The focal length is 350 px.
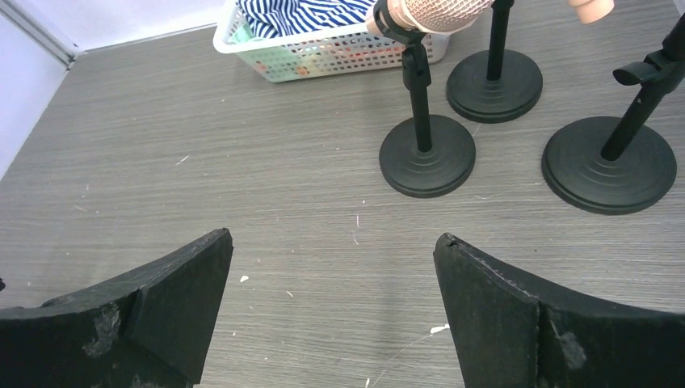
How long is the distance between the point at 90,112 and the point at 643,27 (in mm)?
908

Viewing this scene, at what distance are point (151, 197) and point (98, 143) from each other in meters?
0.210

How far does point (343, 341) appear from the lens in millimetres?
355

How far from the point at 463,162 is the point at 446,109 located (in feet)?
0.312

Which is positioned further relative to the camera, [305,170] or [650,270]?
[305,170]

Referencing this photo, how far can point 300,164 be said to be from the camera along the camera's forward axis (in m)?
0.476

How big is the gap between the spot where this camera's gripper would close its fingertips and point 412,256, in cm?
24.4

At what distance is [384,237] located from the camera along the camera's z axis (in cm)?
39.5

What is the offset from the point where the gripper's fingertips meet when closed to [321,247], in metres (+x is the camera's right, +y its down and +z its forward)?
(-0.016, 0.039, 0.260)

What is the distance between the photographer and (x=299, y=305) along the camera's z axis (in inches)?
15.18

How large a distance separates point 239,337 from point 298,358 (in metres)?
0.075

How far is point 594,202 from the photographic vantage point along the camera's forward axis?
13.22 inches

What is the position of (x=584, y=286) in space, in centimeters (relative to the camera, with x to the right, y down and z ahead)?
(22.6, 8.1, 31.8)

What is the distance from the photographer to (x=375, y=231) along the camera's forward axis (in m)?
0.400

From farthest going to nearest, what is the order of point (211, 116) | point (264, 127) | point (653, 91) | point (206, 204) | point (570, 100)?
1. point (211, 116)
2. point (264, 127)
3. point (206, 204)
4. point (570, 100)
5. point (653, 91)

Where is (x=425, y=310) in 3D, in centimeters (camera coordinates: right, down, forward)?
(8.7, 11.1, 34.6)

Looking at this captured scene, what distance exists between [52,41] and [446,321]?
40.90 inches

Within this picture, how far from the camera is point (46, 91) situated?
2.686ft

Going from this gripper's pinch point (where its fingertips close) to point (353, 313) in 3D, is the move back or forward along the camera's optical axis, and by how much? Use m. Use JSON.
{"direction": "forward", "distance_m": 0.216}

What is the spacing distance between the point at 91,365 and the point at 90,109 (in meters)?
0.802

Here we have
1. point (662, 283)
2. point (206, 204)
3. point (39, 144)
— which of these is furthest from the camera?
point (39, 144)

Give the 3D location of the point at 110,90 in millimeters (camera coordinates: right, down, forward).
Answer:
(-466, -222, 707)

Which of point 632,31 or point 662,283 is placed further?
point 632,31

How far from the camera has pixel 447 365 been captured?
31.9 cm

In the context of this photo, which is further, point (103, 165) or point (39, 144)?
point (39, 144)

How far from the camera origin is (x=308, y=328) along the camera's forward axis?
0.371 meters

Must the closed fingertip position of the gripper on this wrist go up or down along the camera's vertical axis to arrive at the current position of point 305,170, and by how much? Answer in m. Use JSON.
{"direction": "up", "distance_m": 0.056}
